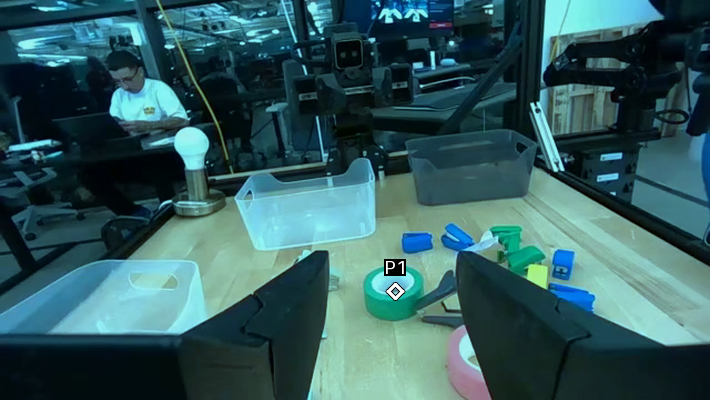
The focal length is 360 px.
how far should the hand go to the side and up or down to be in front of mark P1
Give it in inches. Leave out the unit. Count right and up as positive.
[1.1, -6.2]
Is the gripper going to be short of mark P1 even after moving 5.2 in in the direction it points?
Yes
